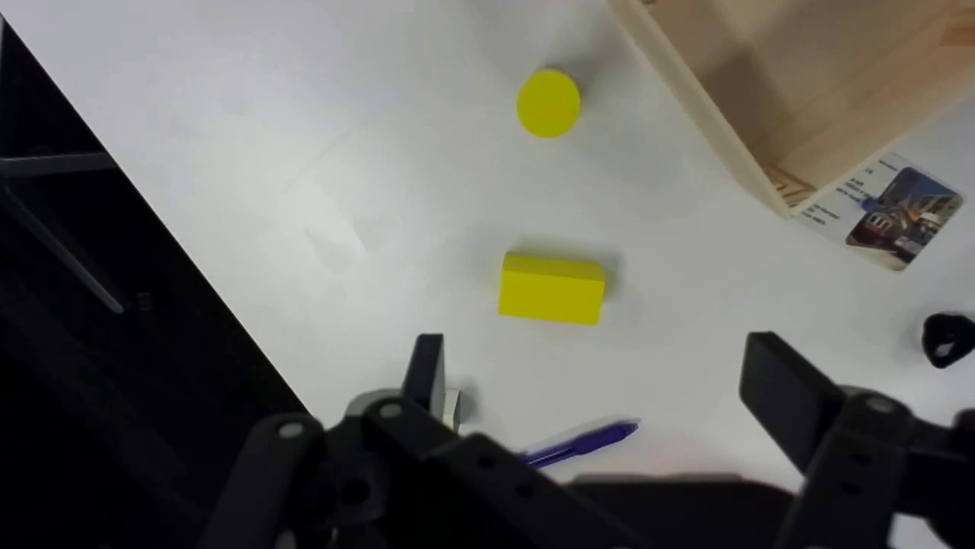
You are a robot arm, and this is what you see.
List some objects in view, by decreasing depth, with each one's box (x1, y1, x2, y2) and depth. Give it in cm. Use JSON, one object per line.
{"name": "purple pen", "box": [519, 421, 638, 468], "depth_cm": 38.6}
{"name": "black glossy object", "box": [922, 313, 975, 369], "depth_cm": 33.2}
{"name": "yellow rectangular block", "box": [498, 253, 605, 325], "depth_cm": 31.9}
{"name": "wooden box", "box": [609, 0, 975, 217], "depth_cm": 29.3}
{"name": "yellow cylinder", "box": [517, 69, 580, 138], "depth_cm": 25.1}

